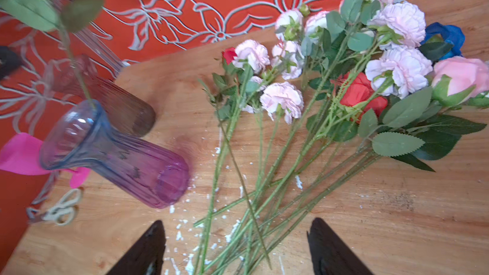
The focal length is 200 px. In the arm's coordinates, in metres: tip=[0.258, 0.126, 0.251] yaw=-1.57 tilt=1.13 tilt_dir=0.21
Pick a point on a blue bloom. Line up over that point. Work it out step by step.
Blue bloom: at (451, 33)
Going straight down, the gripper lands at: (308, 253)
Offset right in the image: about 0.267 m
Offset up in the image: about 0.247 m
Image right, in the arm's axes = (cos(yaw), sin(yaw)) = (cos(-1.57), sin(-1.57)) = (0.001, -1.000)
Image up, in the arm's axes = (-sin(yaw), cos(yaw)) = (1.000, 0.001)
Move = offset right * image right + offset up * image up = 0.267 * (0.001, -1.000) + 0.247 * (1.000, 0.001) = (0.247, -0.267) m
Target = tip + move = (0.258, 0.126) + (0.247, -0.267) = (0.505, -0.141) m
Length of the move = sqrt(0.247^2 + (-0.267)^2) = 0.364 m
Lined up before moving (within 0.02 m)? 0.364 >= 0.02, so no
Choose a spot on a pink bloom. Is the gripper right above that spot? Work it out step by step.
Pink bloom: at (282, 94)
Going straight down, the gripper lands at: (308, 253)
Offset right in the image: about 0.008 m (as if seen from straight overhead; perspective puts the point's pixel left of the landing spot)
Offset up in the image: about 0.219 m
Image right, in the arm's axes = (cos(yaw), sin(yaw)) = (cos(-1.57), sin(-1.57)) = (0.001, -1.000)
Image up, in the arm's axes = (-sin(yaw), cos(yaw)) = (1.000, 0.001)
Move = offset right * image right + offset up * image up = 0.008 * (0.001, -1.000) + 0.219 * (1.000, 0.001) = (0.219, -0.008) m
Target = tip + move = (0.258, 0.126) + (0.219, -0.008) = (0.477, 0.118) m
Length of the move = sqrt(0.219^2 + (-0.008)^2) = 0.219 m
Lined up (within 0.02 m)? 0.219 >= 0.02, so no
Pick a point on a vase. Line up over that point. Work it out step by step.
Vase: at (142, 167)
Going straight down, the gripper lands at: (308, 253)
Offset right in the image: about -0.230 m
Offset up in the image: about 0.114 m
Image right, in the arm's axes = (cos(yaw), sin(yaw)) = (cos(-1.57), sin(-1.57)) = (0.001, -1.000)
Image up, in the arm's axes = (-sin(yaw), cos(yaw)) = (1.000, 0.001)
Move = offset right * image right + offset up * image up = -0.230 * (0.001, -1.000) + 0.114 * (1.000, 0.001) = (0.114, 0.230) m
Target = tip + move = (0.258, 0.126) + (0.114, 0.230) = (0.372, 0.356) m
Length of the move = sqrt(0.114^2 + 0.230^2) = 0.257 m
Lined up before moving (within 0.02 m)? 0.257 >= 0.02, so no
